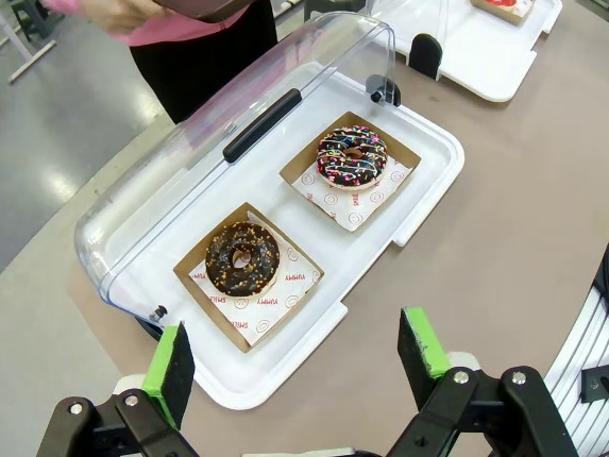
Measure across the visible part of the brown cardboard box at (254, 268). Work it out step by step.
Actual span ~ 13.6 cm
Edges: (209, 315), (287, 236)
Apparent span = sqrt((287 - 209)**2 + (315 - 236)**2) = 111 px
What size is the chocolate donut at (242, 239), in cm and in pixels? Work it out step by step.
Actual span ~ 9.0 cm
Edges: (242, 222), (242, 295)
Apparent span = 295 - 222 = 73 px
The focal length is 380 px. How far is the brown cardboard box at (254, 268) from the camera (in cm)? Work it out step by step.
Depth = focal length * actual span / apparent span = 380 * 13.6 / 111 = 46.6 cm
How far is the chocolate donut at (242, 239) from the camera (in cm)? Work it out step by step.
Depth = focal length * actual span / apparent span = 380 * 9.0 / 73 = 46.8 cm
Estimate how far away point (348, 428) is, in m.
0.382
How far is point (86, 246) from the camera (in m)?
0.330
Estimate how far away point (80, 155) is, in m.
1.856
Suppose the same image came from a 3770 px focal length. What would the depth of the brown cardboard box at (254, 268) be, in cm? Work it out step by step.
Depth = focal length * actual span / apparent span = 3770 * 13.6 / 111 = 461.9 cm
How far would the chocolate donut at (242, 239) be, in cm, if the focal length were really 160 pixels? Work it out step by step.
Depth = focal length * actual span / apparent span = 160 * 9.0 / 73 = 19.7 cm
